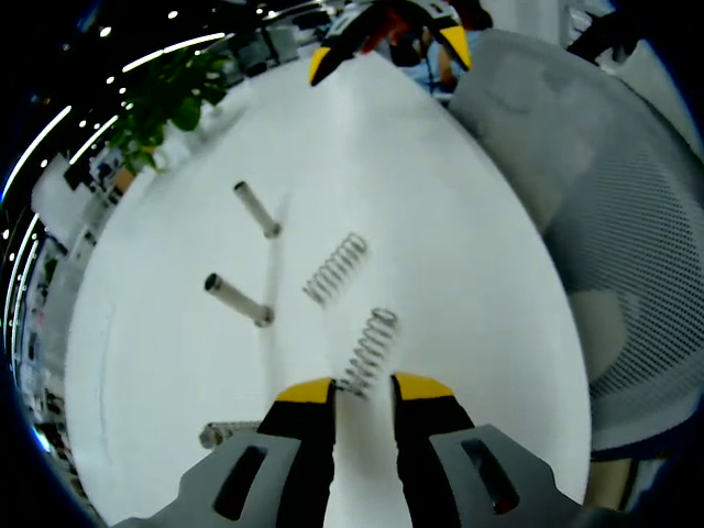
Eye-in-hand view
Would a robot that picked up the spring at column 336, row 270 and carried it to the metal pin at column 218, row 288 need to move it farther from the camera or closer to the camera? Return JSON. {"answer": "closer"}
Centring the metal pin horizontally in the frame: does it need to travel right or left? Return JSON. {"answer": "right"}
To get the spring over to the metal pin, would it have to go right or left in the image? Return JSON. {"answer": "left"}
